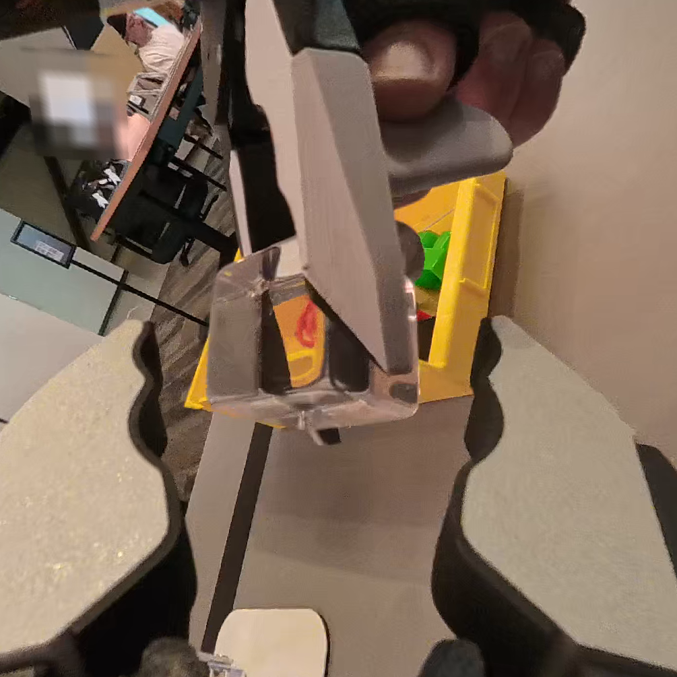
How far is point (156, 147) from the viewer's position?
2.327 metres

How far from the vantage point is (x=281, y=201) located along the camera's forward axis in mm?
171

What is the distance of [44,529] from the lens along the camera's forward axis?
0.070 m

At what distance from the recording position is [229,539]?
0.555 m

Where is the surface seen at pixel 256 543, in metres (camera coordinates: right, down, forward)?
(-0.080, 0.198, 0.506)

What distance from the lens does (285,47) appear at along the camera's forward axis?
11.2 cm

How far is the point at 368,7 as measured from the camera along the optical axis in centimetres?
11.8

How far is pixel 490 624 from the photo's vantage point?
0.067 metres

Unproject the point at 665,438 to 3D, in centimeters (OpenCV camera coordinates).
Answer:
(15.0, 4.7, 25.5)

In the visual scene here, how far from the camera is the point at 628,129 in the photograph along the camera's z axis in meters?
0.359

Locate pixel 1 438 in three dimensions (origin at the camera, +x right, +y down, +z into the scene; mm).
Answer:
(-55, 17, 85)

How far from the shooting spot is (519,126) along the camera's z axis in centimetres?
18.3
